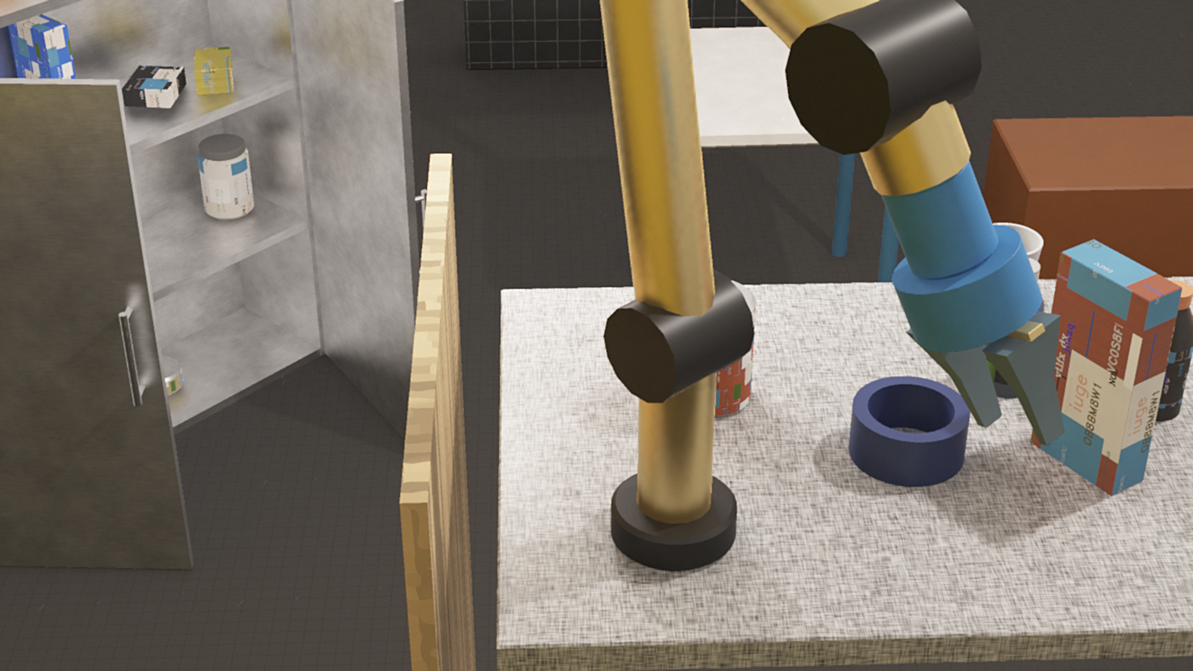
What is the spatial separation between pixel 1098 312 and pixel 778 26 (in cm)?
52.4

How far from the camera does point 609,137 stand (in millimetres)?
3864

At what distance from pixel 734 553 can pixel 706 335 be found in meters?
0.219

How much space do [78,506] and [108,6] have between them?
78.0 cm

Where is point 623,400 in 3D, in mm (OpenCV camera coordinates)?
(25, 61, 1676)

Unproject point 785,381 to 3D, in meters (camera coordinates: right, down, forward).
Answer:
(0.178, 0.044, 1.702)

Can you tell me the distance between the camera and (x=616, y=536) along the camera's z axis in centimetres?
148.3

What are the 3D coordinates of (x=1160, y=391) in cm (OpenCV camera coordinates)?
(47.5, 4.7, 151.9)

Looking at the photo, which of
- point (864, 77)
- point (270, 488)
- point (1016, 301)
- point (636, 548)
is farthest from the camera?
point (270, 488)

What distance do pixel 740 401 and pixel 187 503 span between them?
1.386 meters

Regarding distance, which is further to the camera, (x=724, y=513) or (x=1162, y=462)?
(x=1162, y=462)

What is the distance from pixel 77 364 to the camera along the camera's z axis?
2462 millimetres

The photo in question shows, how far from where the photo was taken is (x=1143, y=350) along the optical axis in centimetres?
147.4

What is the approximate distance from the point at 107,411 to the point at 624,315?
1.334 m

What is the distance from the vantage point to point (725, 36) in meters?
3.167

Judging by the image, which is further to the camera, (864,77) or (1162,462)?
(1162,462)

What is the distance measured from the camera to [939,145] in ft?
3.512

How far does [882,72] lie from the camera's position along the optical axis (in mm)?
1023

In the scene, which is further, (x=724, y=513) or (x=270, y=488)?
(x=270, y=488)

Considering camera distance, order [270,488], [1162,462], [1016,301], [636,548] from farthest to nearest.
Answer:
1. [270,488]
2. [1162,462]
3. [636,548]
4. [1016,301]

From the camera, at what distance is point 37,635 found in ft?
8.314

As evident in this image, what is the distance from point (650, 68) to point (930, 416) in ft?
1.655

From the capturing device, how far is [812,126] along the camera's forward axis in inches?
42.49
